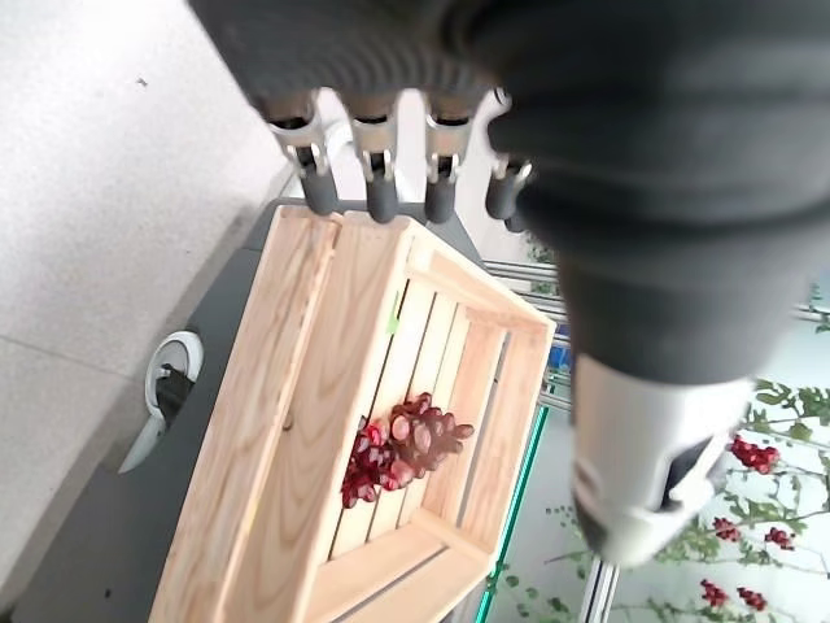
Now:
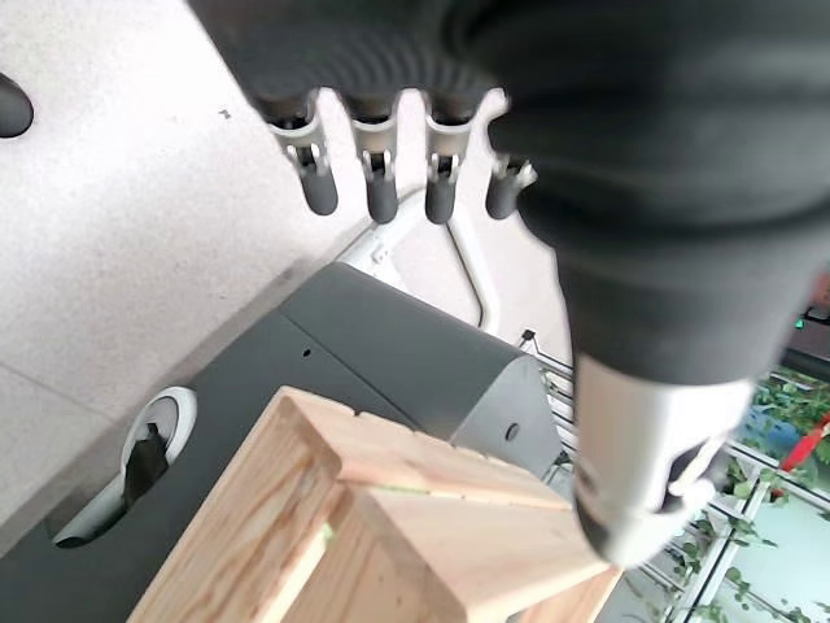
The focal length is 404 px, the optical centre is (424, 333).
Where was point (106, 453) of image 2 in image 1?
[131, 408]
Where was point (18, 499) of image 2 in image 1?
[65, 463]
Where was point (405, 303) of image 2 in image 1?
[346, 204]
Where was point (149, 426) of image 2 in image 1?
[164, 366]
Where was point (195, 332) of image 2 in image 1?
[173, 287]
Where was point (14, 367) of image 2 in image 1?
[28, 343]
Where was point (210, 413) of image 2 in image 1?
[214, 338]
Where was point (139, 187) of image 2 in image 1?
[88, 161]
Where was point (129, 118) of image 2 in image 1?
[62, 101]
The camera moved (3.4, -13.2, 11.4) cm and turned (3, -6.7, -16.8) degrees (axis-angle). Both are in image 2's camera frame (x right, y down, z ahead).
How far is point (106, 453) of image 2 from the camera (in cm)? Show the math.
In image 1: (131, 408)
Lens distortion: small
With the camera's turn undone = (131, 408) rotated by (-3, 6.7, 16.8) degrees = (185, 348)
Shift in y = 348 − 453 = -105 px
Pixels from centre = 348 − 333 = 15 px
Depth = (focal length × move down − pixels from centre × move ahead) / shift = (404 × (-13.2) − 15 × 11.4) / (-105) = (-5332.8 − 171) / (-105) = -5503.8 / (-105) = 52.4 cm
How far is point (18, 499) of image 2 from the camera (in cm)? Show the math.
In image 1: (65, 463)
Lens distortion: small
With the camera's turn undone = (65, 463) rotated by (-3, 6.7, 16.8) degrees = (116, 378)
Shift in y = 378 − 499 = -121 px
Pixels from centre = 378 − 333 = 45 px
Depth = (focal length × move down − pixels from centre × move ahead) / shift = (404 × (-13.2) − 45 × 11.4) / (-121) = (-5332.8 − 513) / (-121) = -5845.8 / (-121) = 48.3 cm
